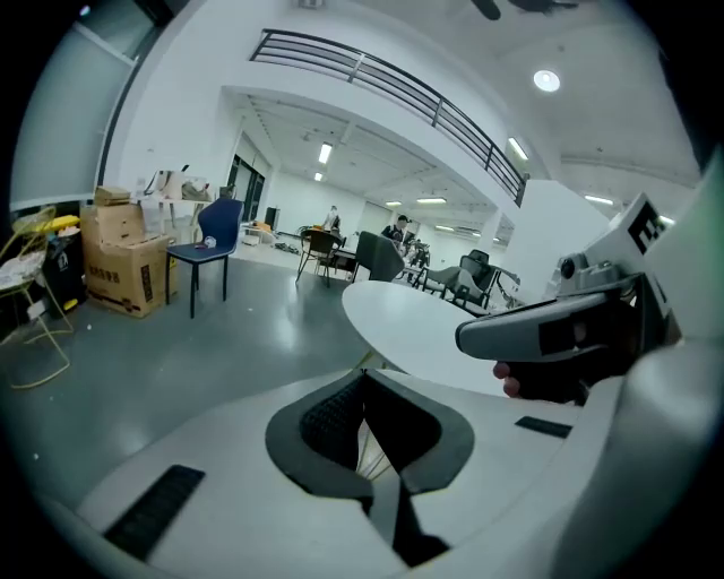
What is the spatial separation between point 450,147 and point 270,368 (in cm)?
395.8

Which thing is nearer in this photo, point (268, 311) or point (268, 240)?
point (268, 311)

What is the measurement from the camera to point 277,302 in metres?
1.57

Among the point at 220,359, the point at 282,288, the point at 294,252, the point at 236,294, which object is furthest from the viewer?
the point at 294,252

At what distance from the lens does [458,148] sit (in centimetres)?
242.1

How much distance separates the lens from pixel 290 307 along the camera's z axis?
1577mm

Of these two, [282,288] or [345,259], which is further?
[345,259]

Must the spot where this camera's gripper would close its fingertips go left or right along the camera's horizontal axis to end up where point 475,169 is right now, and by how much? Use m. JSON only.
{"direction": "right", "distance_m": 2.253}

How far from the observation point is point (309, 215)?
19.064 feet

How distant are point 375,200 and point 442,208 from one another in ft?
7.66

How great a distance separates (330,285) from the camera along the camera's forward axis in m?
2.44

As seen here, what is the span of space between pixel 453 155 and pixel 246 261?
12.966 ft

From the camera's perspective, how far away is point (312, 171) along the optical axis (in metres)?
5.11

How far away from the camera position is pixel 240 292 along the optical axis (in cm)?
149.7

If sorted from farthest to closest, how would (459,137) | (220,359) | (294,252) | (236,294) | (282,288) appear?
(294,252) → (459,137) → (282,288) → (236,294) → (220,359)

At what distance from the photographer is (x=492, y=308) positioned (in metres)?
2.52

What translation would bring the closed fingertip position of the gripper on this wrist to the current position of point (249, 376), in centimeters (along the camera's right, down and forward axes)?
(-63.4, 45.2, 66.5)

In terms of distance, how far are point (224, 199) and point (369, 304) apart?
163.4 centimetres

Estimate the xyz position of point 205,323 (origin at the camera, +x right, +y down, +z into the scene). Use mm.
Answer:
(-1132, 283, 953)

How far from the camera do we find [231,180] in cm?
316.7

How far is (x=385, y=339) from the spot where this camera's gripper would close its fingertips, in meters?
0.19

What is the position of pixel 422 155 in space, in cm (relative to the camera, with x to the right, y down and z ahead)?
(106.1, -231.1, 252.6)

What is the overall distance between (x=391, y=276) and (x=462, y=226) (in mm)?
5120

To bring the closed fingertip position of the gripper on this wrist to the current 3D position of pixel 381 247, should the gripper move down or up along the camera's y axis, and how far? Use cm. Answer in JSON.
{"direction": "up", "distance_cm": 42.6}

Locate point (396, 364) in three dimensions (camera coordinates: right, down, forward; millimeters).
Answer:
(50, 120, 239)

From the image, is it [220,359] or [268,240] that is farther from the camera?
[268,240]

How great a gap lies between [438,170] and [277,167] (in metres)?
5.20
